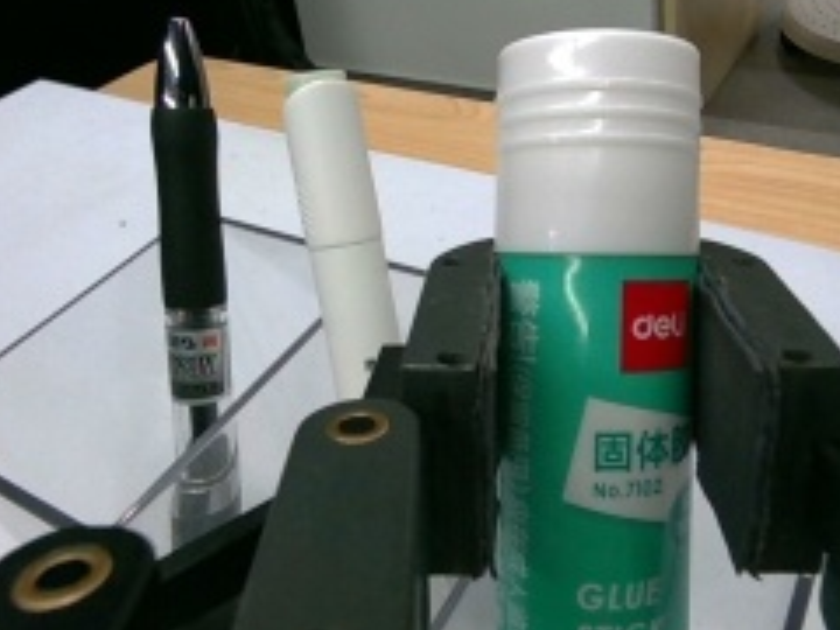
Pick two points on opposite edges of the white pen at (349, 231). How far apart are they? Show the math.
Physical size ≈ 1.2 cm
Opposite edges: (304, 240), (380, 226)
Apparent size = √((380 - 304)² + (240 - 226)²) = 77 px
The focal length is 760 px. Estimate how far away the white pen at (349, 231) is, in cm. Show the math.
Distance from the camera = focal length · physical size / apparent size = 760 · 1.2 / 77 = 11.8 cm
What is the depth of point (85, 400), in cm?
13.8
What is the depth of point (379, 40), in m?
1.711
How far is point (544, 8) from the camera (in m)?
1.476
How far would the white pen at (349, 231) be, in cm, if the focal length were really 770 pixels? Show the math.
Distance from the camera = focal length · physical size / apparent size = 770 · 1.2 / 77 = 12.0 cm
